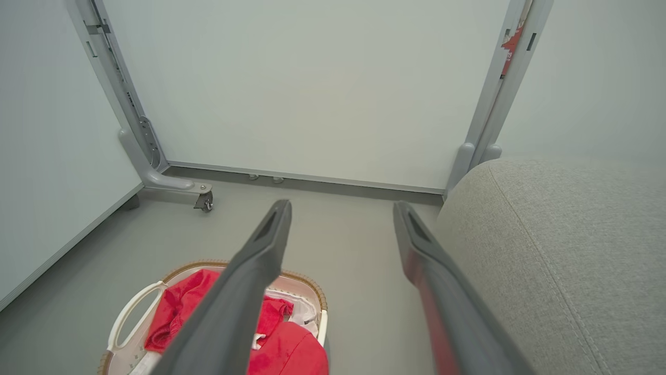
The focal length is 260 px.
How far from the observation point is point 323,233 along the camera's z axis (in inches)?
28.36

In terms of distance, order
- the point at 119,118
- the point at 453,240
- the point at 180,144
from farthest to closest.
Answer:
the point at 180,144
the point at 119,118
the point at 453,240

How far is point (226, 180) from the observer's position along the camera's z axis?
919 mm

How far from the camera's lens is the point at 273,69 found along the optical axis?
641mm

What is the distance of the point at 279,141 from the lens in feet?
2.50

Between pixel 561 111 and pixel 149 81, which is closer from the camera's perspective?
pixel 561 111

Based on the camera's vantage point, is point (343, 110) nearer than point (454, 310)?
No

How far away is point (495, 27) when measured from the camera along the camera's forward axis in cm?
52.3

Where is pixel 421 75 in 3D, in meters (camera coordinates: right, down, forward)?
(0.209, -0.260, 0.599)

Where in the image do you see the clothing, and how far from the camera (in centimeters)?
(176, 307), 42.5 centimeters

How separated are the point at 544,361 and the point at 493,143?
0.57 meters

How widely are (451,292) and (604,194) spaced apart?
389 millimetres

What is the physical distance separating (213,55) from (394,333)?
2.534 feet

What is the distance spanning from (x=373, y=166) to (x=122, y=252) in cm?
72.7

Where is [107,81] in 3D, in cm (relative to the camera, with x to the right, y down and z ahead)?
(-56.5, -26.3, 62.0)

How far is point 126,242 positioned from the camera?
27.14 inches

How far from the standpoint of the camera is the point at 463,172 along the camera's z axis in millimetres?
702

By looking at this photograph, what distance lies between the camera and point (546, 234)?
0.28 meters
